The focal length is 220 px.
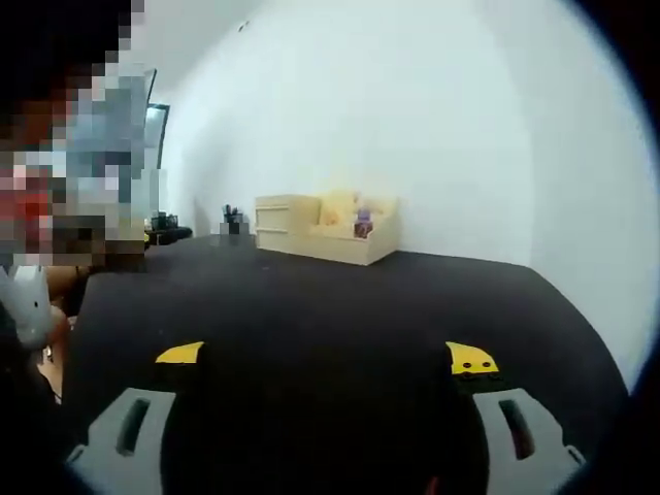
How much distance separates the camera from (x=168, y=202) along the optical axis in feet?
5.539

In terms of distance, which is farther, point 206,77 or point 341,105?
point 206,77

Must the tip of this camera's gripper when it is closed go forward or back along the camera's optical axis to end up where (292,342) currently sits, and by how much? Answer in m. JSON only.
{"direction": "forward", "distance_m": 0.037}

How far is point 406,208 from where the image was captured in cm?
56.8

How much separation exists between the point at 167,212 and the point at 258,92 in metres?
1.608

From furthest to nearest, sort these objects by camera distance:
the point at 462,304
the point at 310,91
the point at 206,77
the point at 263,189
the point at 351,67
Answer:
the point at 206,77 → the point at 263,189 → the point at 310,91 → the point at 351,67 → the point at 462,304

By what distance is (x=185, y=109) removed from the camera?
1.381 m

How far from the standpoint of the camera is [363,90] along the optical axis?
0.564 metres

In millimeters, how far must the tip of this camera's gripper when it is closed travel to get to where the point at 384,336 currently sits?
63

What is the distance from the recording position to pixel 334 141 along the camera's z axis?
0.656m

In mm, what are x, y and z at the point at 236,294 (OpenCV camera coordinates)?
(-119, 61, 262)

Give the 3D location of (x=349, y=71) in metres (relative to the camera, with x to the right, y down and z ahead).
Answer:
(0.072, -0.610, 0.574)

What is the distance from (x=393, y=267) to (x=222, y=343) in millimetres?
341

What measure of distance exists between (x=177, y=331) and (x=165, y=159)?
248.6 cm

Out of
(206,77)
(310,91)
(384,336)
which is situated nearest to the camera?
(384,336)

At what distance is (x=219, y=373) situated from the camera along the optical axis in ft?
0.347

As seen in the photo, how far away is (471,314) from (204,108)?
1.771 meters

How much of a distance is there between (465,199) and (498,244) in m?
0.148

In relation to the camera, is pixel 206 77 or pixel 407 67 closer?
pixel 407 67

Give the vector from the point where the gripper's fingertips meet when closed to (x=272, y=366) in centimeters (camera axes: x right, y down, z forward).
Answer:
(-5.0, 2.8, 0.5)

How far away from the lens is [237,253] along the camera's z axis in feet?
1.777

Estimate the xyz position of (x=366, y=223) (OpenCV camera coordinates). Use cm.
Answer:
(8.2, -5.2, 46.2)

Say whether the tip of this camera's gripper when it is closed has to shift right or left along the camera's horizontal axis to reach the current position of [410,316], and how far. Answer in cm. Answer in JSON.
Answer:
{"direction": "right", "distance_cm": 7.5}

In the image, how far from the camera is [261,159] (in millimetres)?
859

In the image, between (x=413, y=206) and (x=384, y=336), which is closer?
(x=384, y=336)

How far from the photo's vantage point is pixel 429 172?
513mm

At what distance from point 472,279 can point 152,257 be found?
0.742 meters
